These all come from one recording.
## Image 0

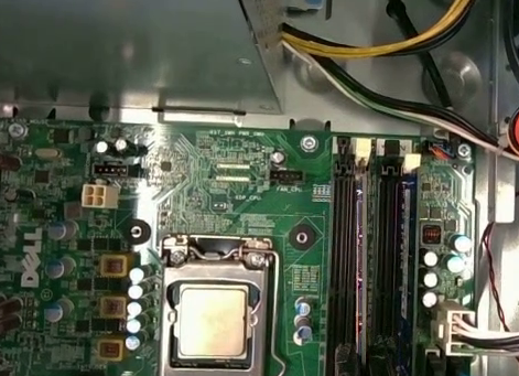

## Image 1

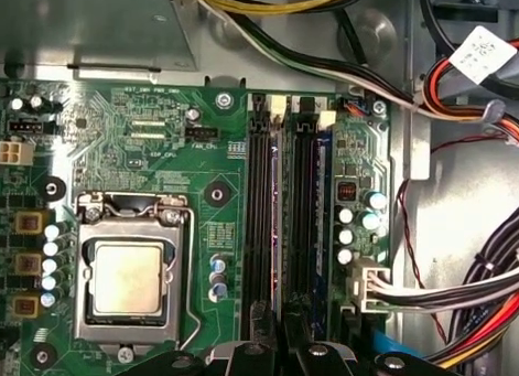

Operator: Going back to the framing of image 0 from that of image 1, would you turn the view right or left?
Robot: Left.
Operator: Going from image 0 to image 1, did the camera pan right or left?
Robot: Right.
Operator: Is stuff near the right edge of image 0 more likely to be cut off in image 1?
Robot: No.
